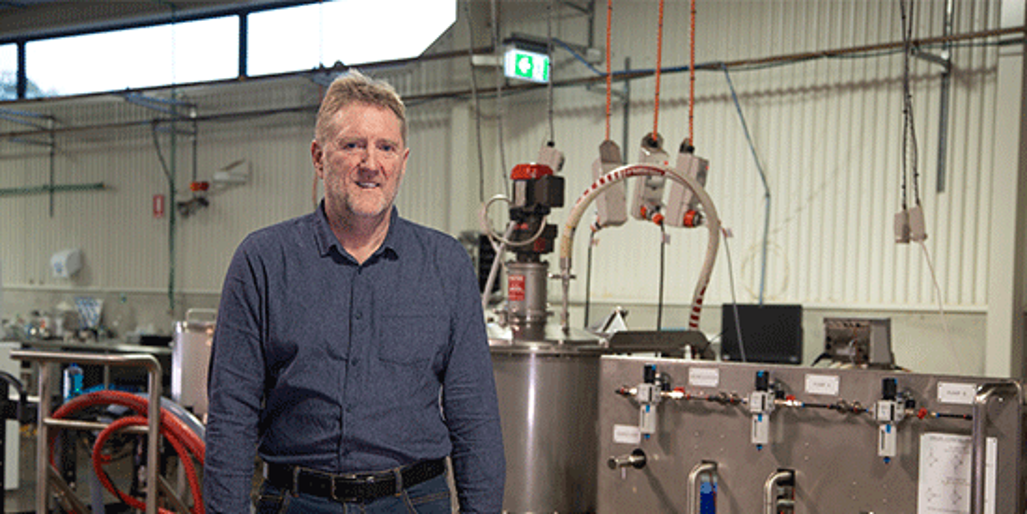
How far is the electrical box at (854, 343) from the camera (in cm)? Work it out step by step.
Endpoints: (823, 342), (892, 342)
Physical size ≈ 37.7 cm
Size in pixels = 892 − 823 = 69 px
Focal length ≈ 940 px
Depth = focal length × physical size / size in pixels = 940 × 37.7 / 69 = 513.6 cm
